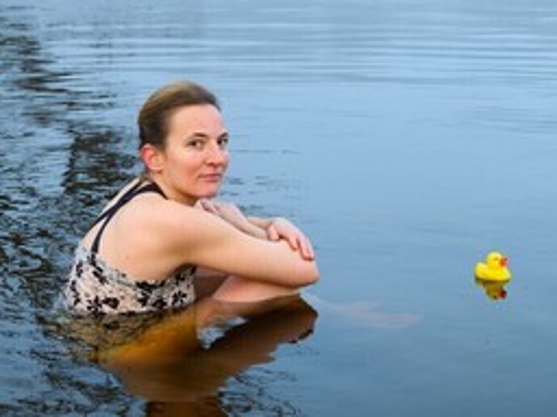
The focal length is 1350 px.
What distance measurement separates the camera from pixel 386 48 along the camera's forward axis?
1699 centimetres

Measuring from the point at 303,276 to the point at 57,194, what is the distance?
284cm

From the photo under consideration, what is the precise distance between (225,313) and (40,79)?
824 cm

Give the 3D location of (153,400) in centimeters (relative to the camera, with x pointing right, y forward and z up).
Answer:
(-47, 512, -72)

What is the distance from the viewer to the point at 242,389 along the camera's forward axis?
528cm

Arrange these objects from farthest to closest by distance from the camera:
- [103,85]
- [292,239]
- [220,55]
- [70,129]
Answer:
[220,55] → [103,85] → [70,129] → [292,239]

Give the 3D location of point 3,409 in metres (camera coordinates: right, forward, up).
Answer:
(-1.00, 5.00, -0.73)

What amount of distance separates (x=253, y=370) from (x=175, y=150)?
1000mm

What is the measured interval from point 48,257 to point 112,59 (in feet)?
29.8

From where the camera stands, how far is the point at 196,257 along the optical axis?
19.4 ft

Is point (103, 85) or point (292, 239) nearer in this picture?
point (292, 239)

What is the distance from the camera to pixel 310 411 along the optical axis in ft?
16.5

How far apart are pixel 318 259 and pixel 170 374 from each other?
2077 mm

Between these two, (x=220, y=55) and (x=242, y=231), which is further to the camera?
(x=220, y=55)

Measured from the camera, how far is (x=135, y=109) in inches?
468

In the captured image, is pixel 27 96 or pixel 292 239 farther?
pixel 27 96

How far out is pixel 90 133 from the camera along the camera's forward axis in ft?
35.1

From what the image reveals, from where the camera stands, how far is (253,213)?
27.1 ft

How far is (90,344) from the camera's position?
574cm

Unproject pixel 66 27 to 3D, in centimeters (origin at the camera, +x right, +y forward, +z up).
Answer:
(-317, 2015, 271)

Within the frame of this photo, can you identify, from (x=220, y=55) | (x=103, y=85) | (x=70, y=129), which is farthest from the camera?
(x=220, y=55)

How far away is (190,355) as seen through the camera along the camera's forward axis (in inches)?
225

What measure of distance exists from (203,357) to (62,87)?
26.5 feet
